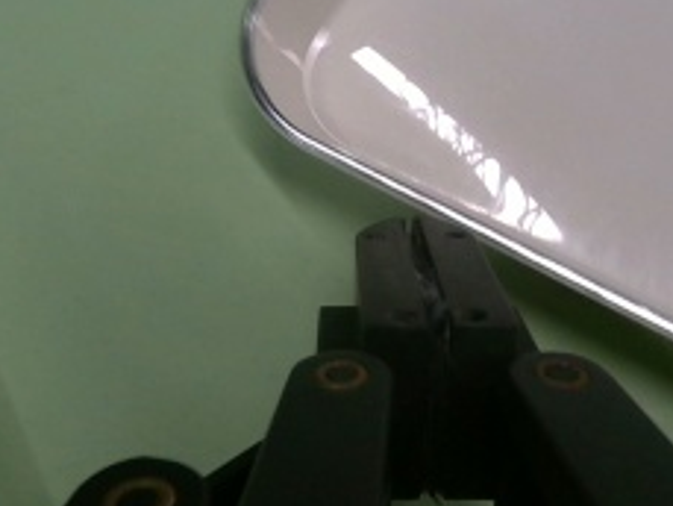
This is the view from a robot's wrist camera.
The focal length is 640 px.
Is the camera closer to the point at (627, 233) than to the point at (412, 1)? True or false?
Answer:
true
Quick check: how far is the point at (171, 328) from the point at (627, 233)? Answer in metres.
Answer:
0.094 metres
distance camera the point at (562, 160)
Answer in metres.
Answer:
0.129 metres
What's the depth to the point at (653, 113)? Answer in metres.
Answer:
0.128 metres
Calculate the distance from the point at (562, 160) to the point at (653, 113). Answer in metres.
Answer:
0.021 metres
